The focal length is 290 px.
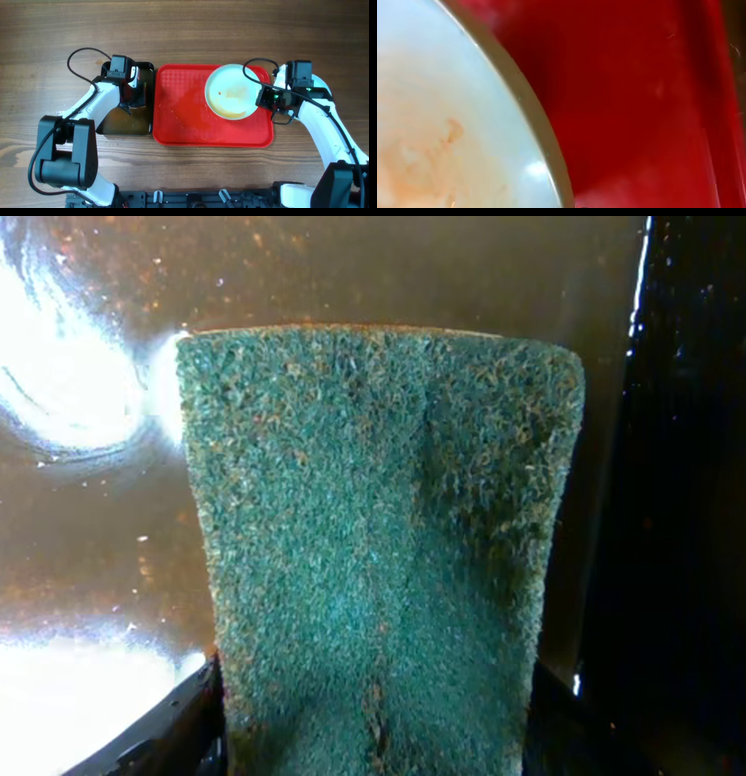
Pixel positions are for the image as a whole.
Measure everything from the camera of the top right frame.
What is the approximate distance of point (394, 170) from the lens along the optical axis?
0.454 feet

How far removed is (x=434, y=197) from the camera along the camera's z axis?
0.131 m

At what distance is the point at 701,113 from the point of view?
5.32 inches

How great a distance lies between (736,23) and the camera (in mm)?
126

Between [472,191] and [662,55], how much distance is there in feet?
0.355

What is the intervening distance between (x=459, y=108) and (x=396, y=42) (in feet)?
0.120

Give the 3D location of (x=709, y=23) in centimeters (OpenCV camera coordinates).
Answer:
(6.8, -3.7, 12.9)

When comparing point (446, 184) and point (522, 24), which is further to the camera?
point (522, 24)

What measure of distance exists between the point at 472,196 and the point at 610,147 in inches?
2.98

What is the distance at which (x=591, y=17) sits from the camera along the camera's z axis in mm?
150

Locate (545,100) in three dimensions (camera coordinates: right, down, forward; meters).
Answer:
(-0.010, -0.002, 0.168)

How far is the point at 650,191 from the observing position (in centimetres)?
15.1

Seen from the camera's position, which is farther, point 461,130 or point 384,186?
point 384,186

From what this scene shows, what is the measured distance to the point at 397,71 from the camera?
4.78 inches

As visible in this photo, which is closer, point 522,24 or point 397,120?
point 397,120

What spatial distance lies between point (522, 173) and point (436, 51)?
0.056 metres

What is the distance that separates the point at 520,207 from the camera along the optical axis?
0.111m
